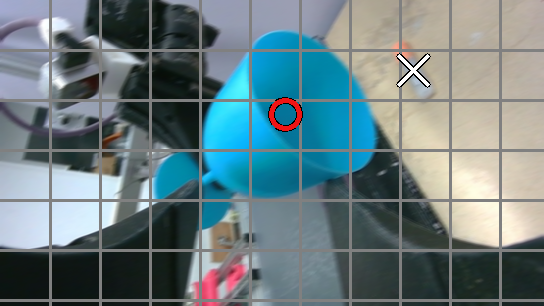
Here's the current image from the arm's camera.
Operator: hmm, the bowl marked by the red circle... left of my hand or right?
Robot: The bowl marked by the red circle is positioned to the gripper's right.
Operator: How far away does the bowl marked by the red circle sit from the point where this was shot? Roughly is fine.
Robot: The bowl marked by the red circle sits 17 cm from the camera.
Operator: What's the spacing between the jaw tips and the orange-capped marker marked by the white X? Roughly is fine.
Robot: Right now, the orange-capped marker marked by the white X is 39 cm from the gripper tips.
